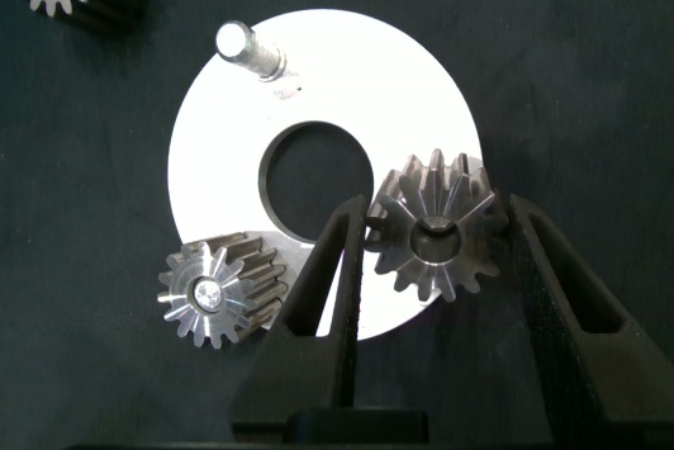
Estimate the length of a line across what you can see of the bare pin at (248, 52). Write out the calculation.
Real size ≈ 2.8 cm
Endpoints: (218, 29), (278, 74)
Size in pixels = √((278 - 218)² + (74 - 29)²) = 75 px
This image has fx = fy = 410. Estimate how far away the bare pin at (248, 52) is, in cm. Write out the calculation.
Distance from the camera = focal length · real size / size in pixels = 410 · 2.8 / 75 = 15.3 cm
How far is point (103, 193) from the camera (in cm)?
20.0
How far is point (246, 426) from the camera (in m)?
0.06
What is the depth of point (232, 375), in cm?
19.9
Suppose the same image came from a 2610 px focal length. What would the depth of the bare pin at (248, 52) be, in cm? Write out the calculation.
Distance from the camera = focal length · real size / size in pixels = 2610 · 2.8 / 75 = 97.4 cm
